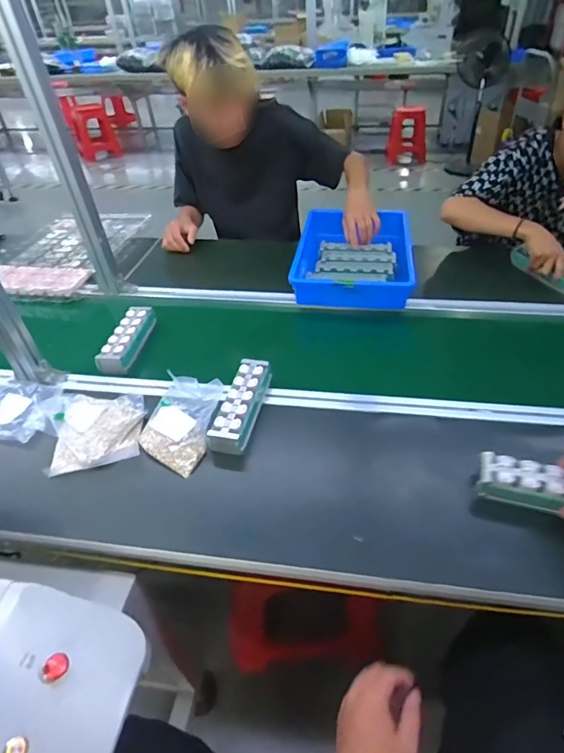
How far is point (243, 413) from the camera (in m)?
0.74
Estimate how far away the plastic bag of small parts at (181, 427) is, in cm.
73.5
